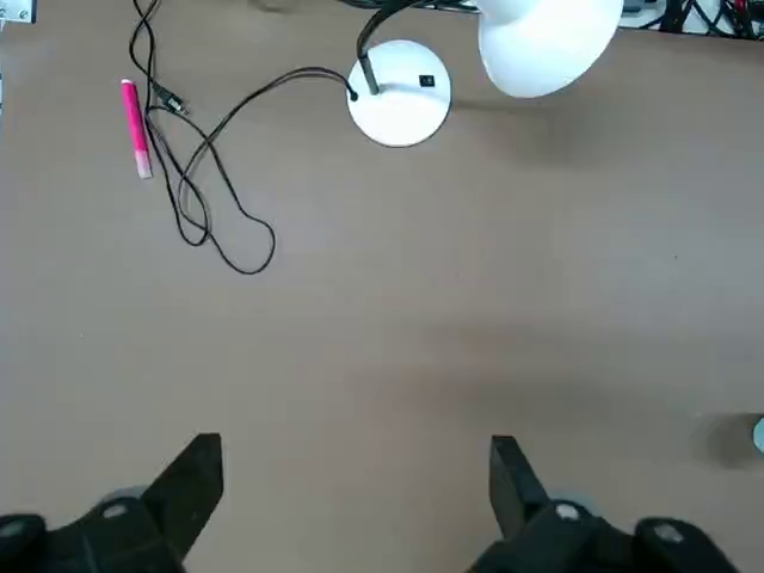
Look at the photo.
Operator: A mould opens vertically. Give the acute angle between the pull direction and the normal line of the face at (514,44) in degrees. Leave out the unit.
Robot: 64
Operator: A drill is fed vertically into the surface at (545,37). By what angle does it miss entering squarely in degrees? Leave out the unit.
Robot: 44
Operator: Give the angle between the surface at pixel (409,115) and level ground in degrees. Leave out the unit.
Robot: 5
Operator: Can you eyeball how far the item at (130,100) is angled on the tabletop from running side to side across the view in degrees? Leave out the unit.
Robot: 81
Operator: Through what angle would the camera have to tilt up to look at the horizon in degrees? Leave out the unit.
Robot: 88
